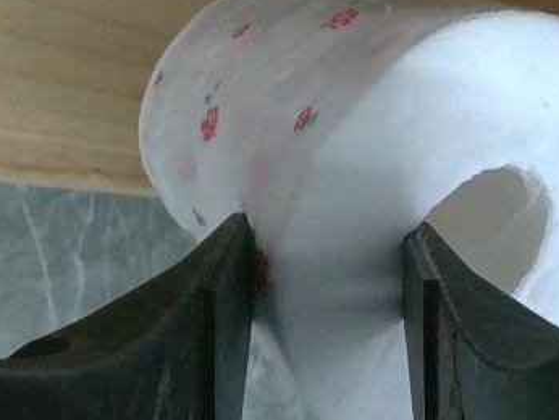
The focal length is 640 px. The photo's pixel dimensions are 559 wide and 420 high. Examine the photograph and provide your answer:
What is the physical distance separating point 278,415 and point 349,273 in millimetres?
245

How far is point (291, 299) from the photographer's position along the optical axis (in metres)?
0.128

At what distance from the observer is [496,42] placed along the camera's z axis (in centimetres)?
11.9

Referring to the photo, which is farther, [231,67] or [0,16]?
[0,16]

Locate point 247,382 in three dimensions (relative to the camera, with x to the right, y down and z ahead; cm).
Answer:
(-0.5, 3.0, 11.6)

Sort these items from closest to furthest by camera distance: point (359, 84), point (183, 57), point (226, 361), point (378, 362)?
point (226, 361) < point (359, 84) < point (378, 362) < point (183, 57)

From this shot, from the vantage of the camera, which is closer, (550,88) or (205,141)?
(550,88)

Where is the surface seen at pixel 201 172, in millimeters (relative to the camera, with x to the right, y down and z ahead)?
(-20, -10, 171)

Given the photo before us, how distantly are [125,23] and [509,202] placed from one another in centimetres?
17.7

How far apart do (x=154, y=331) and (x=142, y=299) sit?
0.016 meters

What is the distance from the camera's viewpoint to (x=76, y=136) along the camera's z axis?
0.802 ft

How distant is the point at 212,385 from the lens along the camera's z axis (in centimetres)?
9.0

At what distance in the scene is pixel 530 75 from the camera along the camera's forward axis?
12.4cm

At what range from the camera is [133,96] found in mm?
258

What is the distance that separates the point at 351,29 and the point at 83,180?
14.4 centimetres

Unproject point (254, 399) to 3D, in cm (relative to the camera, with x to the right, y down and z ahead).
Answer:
(-1.2, 9.9, 34.6)

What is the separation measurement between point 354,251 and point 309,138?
2.5cm

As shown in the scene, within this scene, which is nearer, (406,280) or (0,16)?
(406,280)

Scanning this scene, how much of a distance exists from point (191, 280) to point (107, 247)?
0.719 ft

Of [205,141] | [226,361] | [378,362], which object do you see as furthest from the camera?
[205,141]

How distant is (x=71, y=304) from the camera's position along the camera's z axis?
0.988 ft

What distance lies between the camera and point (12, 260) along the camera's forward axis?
290mm

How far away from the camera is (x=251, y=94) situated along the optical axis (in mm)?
151
